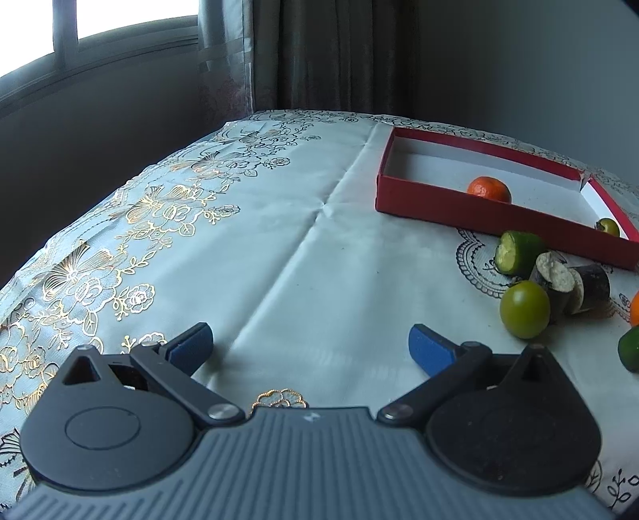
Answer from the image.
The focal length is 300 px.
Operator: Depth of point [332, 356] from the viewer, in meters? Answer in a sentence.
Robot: Seen from the camera, point [332, 356] lies at a depth of 0.146 meters.
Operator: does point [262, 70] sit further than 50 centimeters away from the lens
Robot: Yes.
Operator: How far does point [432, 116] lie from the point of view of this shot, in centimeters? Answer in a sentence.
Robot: The distance between the lens and point [432, 116] is 113.7 centimeters.
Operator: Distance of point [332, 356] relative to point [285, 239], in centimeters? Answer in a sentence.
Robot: The estimated distance from point [332, 356] to point [285, 239] is 10.9 centimeters.
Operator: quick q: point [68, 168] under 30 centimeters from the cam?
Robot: No.
